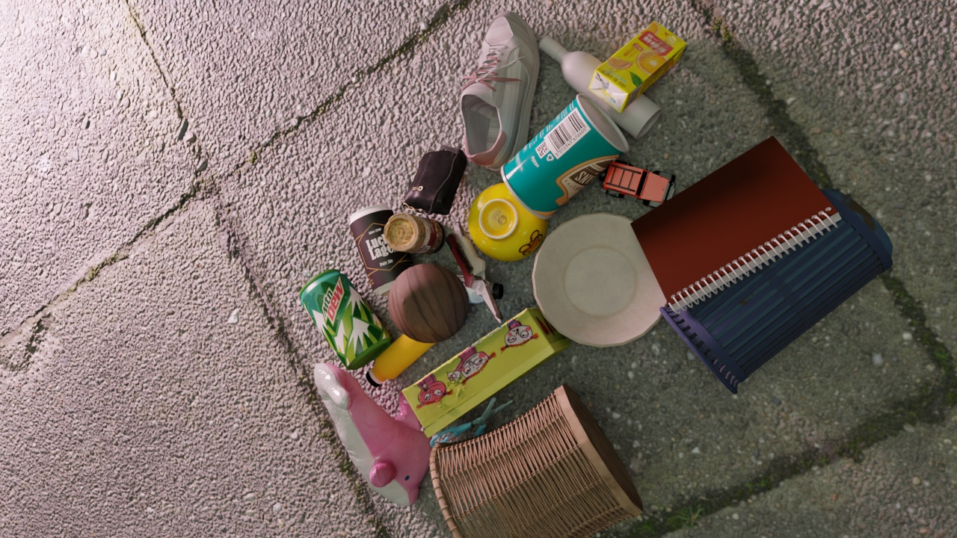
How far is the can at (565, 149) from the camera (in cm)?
93.1
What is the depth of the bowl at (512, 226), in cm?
99.0
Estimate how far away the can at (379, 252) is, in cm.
104.6
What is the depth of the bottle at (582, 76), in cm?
95.9
